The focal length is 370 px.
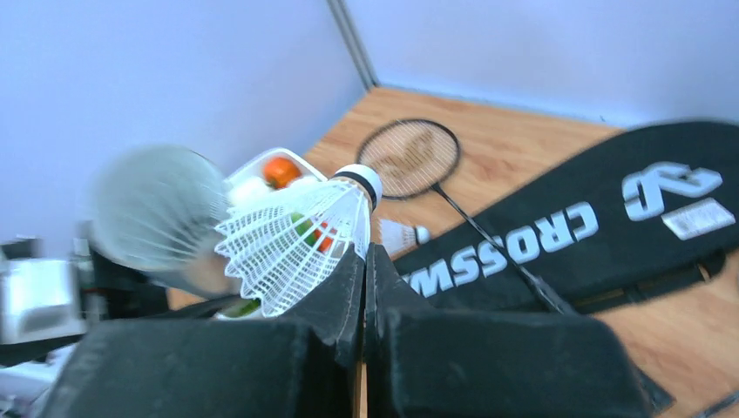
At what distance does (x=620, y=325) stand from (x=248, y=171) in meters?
0.688

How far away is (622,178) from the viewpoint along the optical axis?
530 mm

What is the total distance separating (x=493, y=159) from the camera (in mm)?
659

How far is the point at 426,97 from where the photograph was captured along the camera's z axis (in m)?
0.854

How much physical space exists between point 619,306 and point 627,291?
0.073ft

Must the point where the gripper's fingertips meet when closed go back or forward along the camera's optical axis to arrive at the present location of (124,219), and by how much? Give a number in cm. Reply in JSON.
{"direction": "forward", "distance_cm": 3.3}

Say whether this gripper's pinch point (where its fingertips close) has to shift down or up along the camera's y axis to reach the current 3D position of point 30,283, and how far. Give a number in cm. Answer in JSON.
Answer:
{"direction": "down", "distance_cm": 3.2}

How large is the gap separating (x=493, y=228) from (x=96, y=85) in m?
0.690

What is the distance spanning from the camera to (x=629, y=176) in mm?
527

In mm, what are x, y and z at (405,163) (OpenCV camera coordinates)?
(78, -85, 730)

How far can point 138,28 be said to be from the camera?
637mm

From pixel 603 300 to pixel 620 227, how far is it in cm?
10.9

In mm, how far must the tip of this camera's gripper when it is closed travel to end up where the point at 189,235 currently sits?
101

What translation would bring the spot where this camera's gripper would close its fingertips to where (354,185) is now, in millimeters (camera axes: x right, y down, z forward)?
(1, -27, 13)

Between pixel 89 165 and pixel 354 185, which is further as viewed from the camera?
pixel 89 165

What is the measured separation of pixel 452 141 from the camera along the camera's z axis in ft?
2.355

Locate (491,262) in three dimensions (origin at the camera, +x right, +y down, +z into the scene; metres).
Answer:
(0.178, 0.078, 0.525)

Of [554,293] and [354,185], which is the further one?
[554,293]

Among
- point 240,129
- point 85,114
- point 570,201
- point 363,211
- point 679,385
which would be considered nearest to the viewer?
point 363,211

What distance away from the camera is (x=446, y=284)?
525mm

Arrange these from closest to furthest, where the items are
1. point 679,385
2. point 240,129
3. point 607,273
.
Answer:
point 679,385
point 607,273
point 240,129

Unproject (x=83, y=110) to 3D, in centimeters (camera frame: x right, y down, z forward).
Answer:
(-47.5, -16.3, 62.2)

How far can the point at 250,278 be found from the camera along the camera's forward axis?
0.147 metres

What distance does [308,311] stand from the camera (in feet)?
0.269

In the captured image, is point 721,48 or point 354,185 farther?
point 721,48

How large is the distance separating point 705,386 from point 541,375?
491 mm

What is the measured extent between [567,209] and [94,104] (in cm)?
78.0
